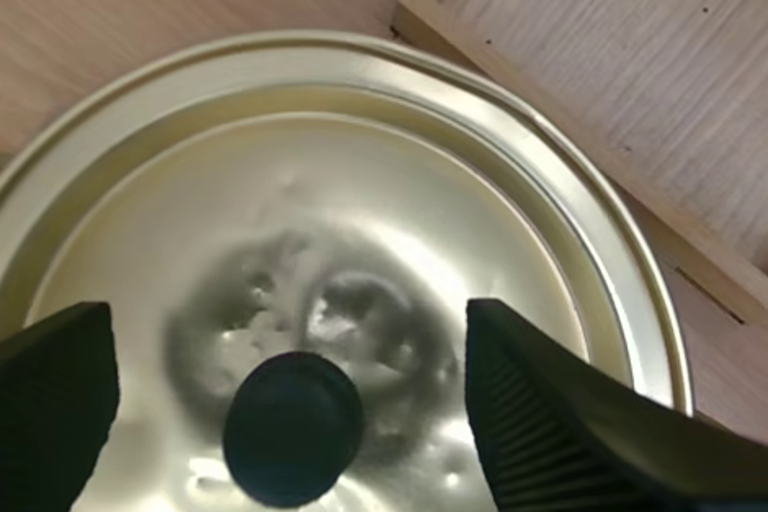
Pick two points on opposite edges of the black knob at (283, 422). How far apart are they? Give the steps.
Actual span ≈ 2.4 cm
Opposite edges: (239, 387), (343, 471)
Span in the image = √((343 − 239)² + (471 − 387)²) = 134 px
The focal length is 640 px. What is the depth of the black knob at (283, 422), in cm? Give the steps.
Depth = focal length × actual span / span in the image = 640 × 2.4 / 134 = 11.5 cm
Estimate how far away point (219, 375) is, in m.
0.138
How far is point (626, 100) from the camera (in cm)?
21.7
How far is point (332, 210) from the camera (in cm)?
14.6
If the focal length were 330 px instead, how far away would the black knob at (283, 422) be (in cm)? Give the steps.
Depth = focal length × actual span / span in the image = 330 × 2.4 / 134 = 5.9 cm
